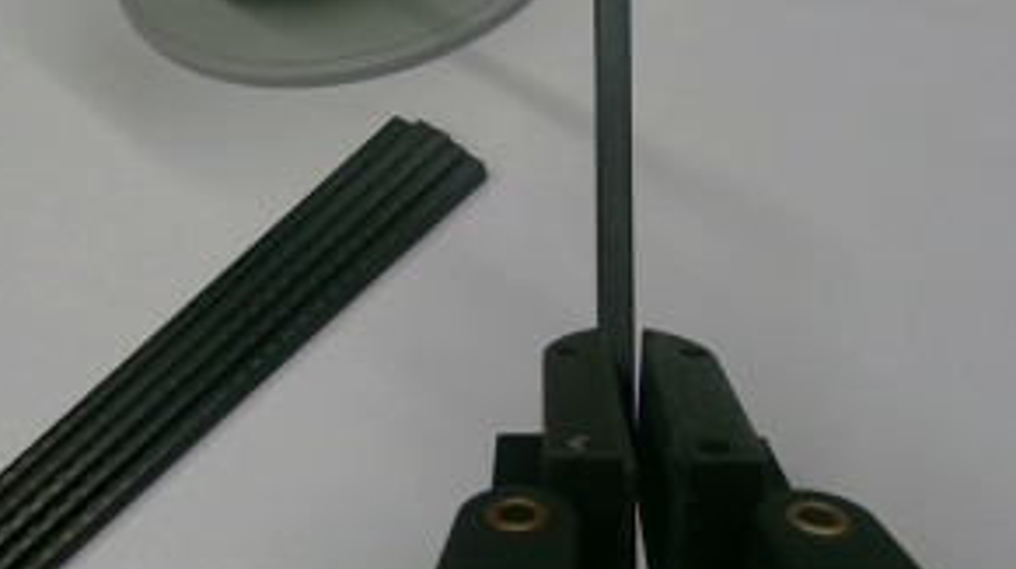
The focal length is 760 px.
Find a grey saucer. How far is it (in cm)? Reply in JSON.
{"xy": [354, 29], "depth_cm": 22.9}
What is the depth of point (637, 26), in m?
0.227
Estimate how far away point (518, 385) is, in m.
0.174
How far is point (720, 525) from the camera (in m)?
0.072
